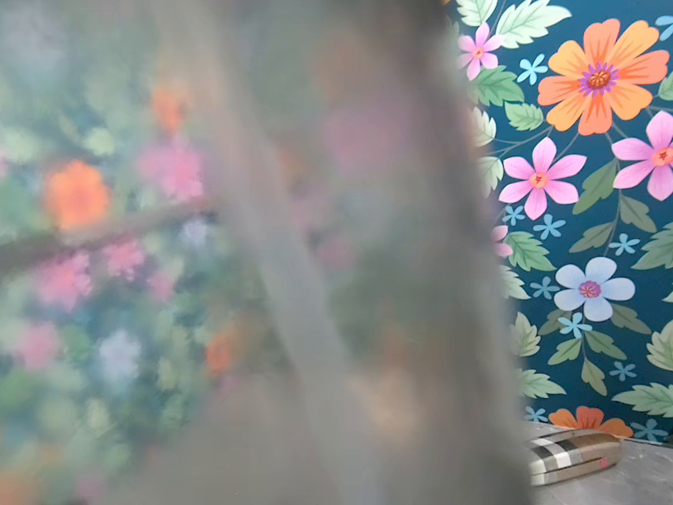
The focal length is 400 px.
I want to know how far the spot at pixel column 538, row 359 is from the camera. Measure in inches. Reply in plain English. In camera coordinates, the spot at pixel column 538, row 359 has a depth of 27.7 inches.
The spot at pixel column 623, row 113 — depth? Measure in inches. Reply in plain English. In camera coordinates, the spot at pixel column 623, row 113 has a depth of 23.5 inches.
For the log: distance between the spot at pixel column 529, row 41 and the spot at pixel column 522, row 264? Measure in inches. Reply in plain English. A string stretched from the spot at pixel column 529, row 41 to the spot at pixel column 522, row 264 would measure 11.1 inches.
How far does the spot at pixel column 600, row 232 sit from the spot at pixel column 606, row 450? Measure in inches. Reply in plain English. The distance of the spot at pixel column 606, row 450 from the spot at pixel column 600, row 232 is about 10.8 inches.
For this image, is the camera closer to the spot at pixel column 529, row 41 or not, when compared with the spot at pixel column 529, row 386? yes
How far does the camera sit from the spot at pixel column 606, row 450? Measure in inches. Reply in plain English. Along the camera's viewing axis, the spot at pixel column 606, row 450 is 23.5 inches out.
